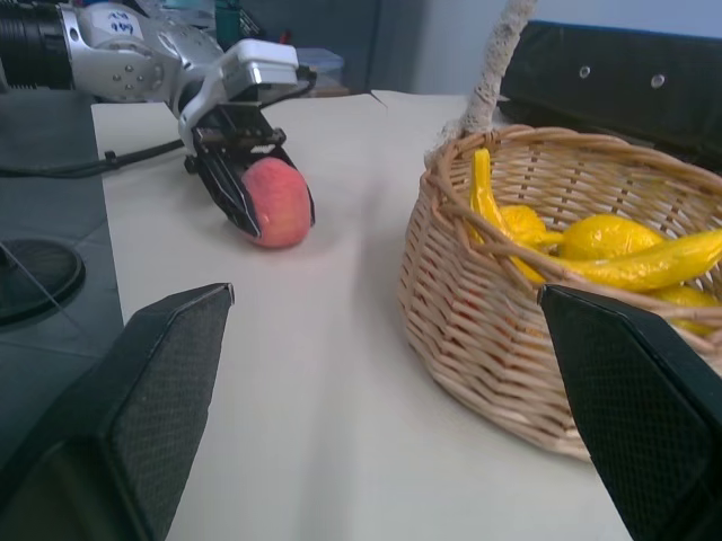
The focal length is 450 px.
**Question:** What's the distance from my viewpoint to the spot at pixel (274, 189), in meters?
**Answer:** around 0.317m

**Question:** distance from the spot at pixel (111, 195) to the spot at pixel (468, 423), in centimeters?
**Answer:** around 35.3cm

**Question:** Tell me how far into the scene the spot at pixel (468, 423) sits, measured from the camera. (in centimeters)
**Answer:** around 23.9cm

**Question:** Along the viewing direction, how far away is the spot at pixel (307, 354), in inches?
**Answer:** around 10.6in

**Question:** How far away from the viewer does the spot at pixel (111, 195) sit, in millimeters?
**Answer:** around 395mm

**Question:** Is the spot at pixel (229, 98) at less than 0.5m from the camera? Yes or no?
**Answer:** yes

